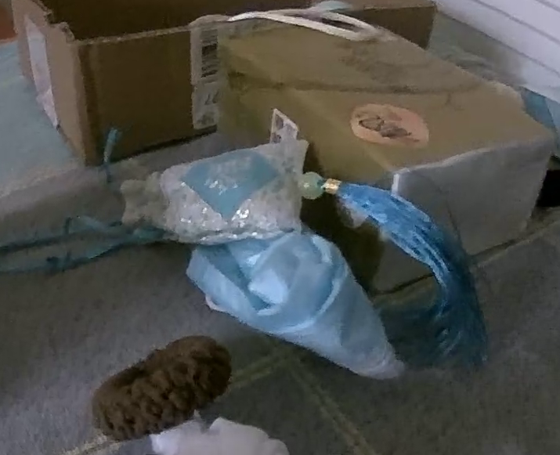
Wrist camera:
- Please tell me the depth of the grey checked cover at x=545, y=354 as seen from the camera.
A. 40 inches
B. 18 inches
C. 4 inches
D. 8 inches
- D. 8 inches
- How far is the open brown cardboard box at x=191, y=40 from where the picture was taken?
A. 35 inches
B. 10 inches
C. 6 inches
D. 19 inches
- B. 10 inches
- Along the viewing direction, how far away is the surface at x=284, y=251?
A. 21 inches
B. 4 inches
C. 7 inches
D. 12 inches
- C. 7 inches
- How far back from the lens is the surface at x=427, y=202?
A. 1 inch
B. 2 inches
C. 8 inches
D. 4 inches
- C. 8 inches
- I need the depth offset of the surface at x=460, y=83 relative to the surface at x=13, y=420, please.
A. 2 inches
B. 6 inches
C. 3 inches
- C. 3 inches
